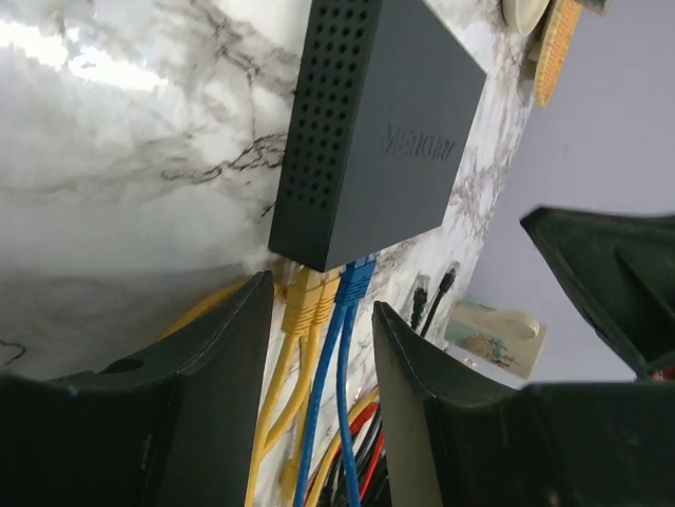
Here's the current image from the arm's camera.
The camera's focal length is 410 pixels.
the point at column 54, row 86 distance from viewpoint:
78 millimeters
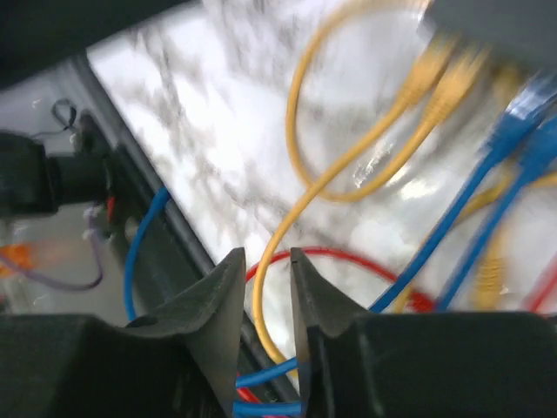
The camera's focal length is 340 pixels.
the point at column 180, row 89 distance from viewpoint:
328 millimeters
